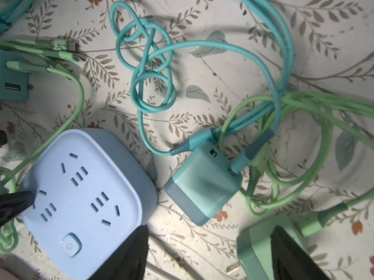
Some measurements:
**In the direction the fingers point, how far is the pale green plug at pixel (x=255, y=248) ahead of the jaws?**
Still 15 mm.

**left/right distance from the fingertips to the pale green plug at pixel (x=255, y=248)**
Around 33 mm to the right.

